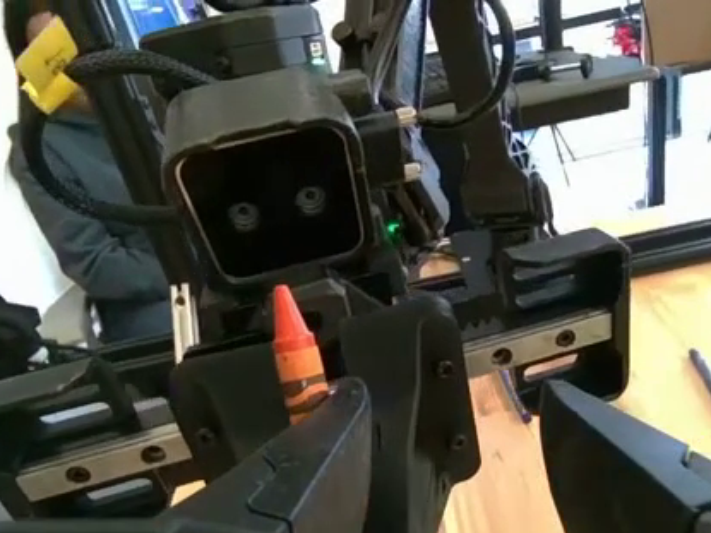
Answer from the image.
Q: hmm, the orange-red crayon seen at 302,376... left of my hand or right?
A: left
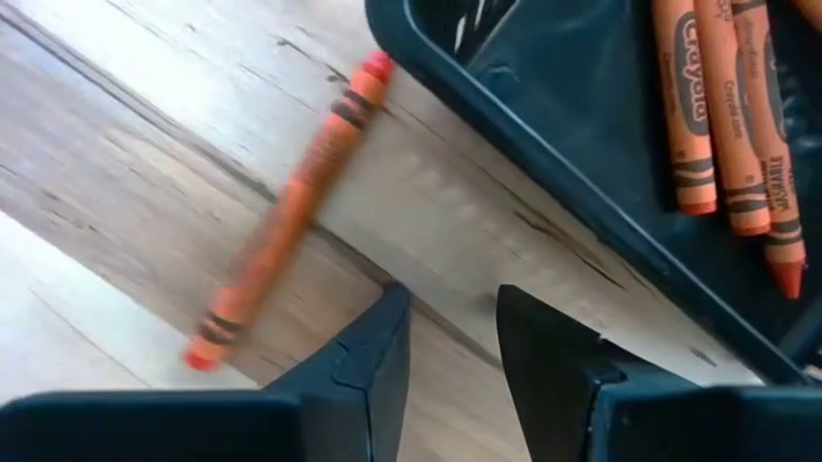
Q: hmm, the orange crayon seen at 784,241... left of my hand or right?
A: right
